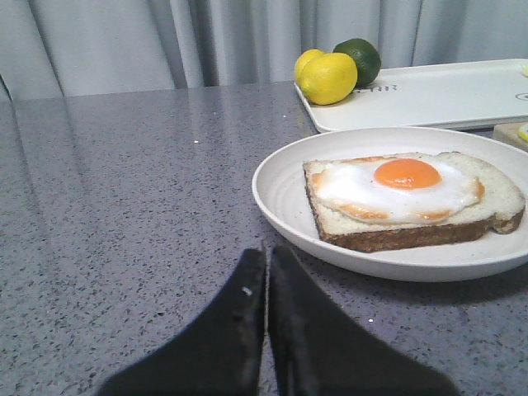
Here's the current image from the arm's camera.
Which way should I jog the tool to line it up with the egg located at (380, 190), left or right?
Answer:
right
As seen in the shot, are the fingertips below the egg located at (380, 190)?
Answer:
yes
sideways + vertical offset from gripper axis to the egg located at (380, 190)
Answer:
right 0.077 m, down 0.025 m
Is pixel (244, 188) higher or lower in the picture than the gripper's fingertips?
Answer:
higher
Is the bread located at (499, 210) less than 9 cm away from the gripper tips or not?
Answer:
no
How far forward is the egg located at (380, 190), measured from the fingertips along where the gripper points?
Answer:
approx. 0.145 m
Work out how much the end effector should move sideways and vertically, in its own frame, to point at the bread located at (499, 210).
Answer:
right 0.142 m, down 0.031 m
